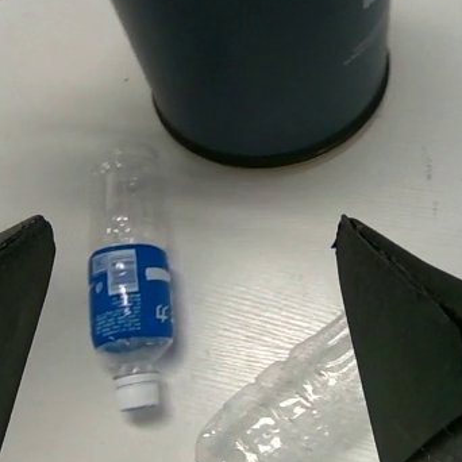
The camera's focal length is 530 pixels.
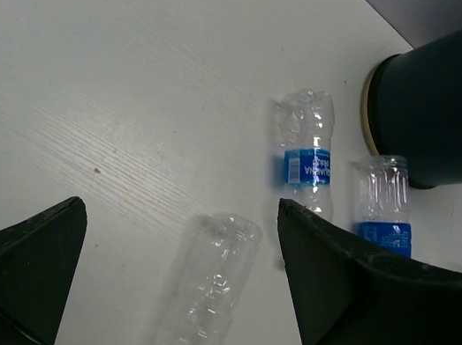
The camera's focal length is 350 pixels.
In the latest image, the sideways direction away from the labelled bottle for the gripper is left.
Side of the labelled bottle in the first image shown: left.
